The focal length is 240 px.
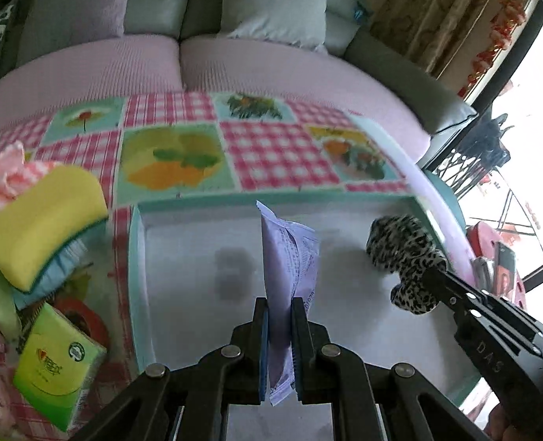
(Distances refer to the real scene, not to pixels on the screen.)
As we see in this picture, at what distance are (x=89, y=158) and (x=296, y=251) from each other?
239 mm

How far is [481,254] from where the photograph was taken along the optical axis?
13.04 inches

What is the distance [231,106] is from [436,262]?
315mm

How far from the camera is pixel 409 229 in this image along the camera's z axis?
0.589 feet

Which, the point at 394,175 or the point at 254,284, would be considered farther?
the point at 394,175

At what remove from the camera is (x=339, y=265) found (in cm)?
20.4

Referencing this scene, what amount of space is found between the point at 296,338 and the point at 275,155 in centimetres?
23.1

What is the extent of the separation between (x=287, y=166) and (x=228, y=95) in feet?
0.56

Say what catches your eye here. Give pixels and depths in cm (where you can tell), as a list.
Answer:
- green tissue pack (57, 366)
- white tray (135, 272): 13.3 cm
- flat purple packet (289, 264): 11.0 cm
- yellow sponge (41, 224)

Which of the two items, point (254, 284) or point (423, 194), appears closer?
point (254, 284)

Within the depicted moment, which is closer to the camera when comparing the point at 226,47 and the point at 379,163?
the point at 379,163

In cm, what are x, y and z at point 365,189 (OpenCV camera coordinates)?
(11.8, -4.1, 28.8)

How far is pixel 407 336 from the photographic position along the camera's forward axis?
0.18 meters

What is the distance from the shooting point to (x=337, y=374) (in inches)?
2.30

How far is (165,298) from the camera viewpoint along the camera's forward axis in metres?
0.15

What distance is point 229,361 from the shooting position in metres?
0.06

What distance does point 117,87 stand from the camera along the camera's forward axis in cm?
30.5

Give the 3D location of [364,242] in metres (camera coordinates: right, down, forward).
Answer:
(0.092, 0.021, 0.228)
